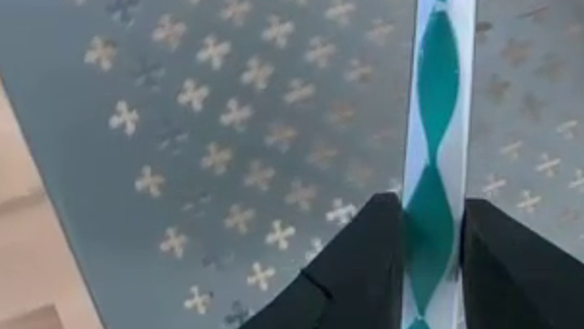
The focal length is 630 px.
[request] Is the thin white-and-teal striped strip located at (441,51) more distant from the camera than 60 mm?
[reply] Yes.
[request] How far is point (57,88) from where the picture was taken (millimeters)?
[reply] From the lens, point (57,88) is about 146 mm away.
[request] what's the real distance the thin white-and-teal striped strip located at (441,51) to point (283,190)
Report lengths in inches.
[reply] Between the thin white-and-teal striped strip located at (441,51) and point (283,190), the distance is 2.5 in.
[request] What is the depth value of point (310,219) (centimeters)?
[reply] Relative to the camera, point (310,219) sits at a depth of 15.1 cm.
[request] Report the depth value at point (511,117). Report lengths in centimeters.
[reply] From the viewpoint of this photo, point (511,117) is 15.5 cm away.
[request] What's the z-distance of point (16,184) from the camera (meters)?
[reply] The camera is separated from point (16,184) by 0.287 m.
